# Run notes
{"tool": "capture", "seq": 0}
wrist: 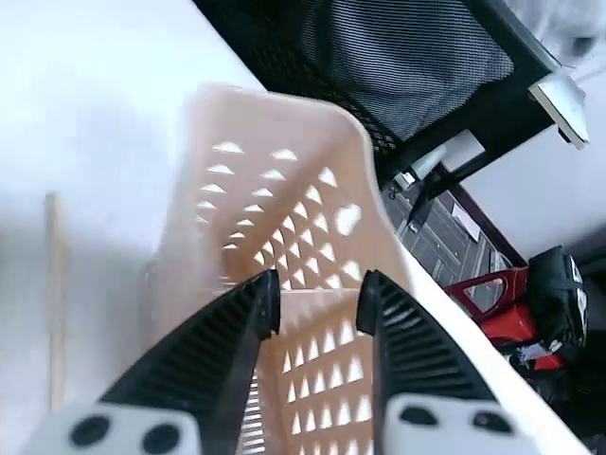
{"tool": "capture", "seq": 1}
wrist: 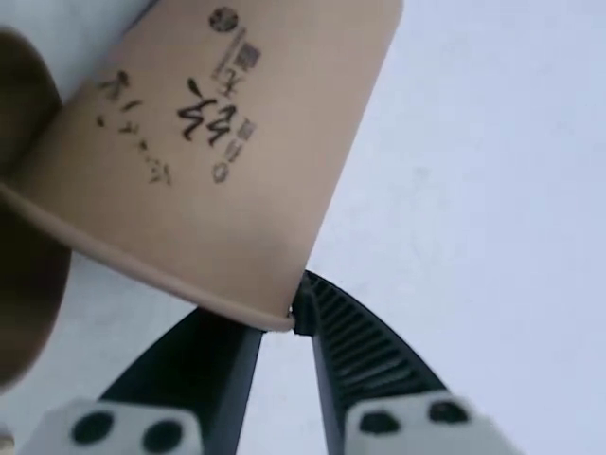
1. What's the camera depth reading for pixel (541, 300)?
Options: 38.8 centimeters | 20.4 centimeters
20.4 centimeters
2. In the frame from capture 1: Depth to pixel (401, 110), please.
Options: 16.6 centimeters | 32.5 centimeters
16.6 centimeters
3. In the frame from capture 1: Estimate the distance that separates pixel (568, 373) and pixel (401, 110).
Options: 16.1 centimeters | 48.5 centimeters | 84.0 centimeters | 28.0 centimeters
16.1 centimeters
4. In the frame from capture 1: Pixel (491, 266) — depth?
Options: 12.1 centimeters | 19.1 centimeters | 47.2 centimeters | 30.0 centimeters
19.1 centimeters
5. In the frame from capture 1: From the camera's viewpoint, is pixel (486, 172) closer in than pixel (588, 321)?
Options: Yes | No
Yes
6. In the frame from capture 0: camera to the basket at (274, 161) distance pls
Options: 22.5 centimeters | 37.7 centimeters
22.5 centimeters
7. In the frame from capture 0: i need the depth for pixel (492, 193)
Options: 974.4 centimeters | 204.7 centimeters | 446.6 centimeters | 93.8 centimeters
204.7 centimeters
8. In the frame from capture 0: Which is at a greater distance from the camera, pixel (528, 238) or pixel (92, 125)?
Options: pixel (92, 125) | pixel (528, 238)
pixel (528, 238)
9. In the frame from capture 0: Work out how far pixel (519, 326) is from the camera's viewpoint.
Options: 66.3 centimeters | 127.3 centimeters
127.3 centimeters
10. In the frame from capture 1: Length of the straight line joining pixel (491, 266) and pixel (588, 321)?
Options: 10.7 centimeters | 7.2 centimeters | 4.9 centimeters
7.2 centimeters
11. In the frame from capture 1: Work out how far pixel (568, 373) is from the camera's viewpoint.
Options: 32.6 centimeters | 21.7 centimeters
21.7 centimeters
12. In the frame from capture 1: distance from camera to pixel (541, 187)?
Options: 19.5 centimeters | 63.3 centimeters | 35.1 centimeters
19.5 centimeters
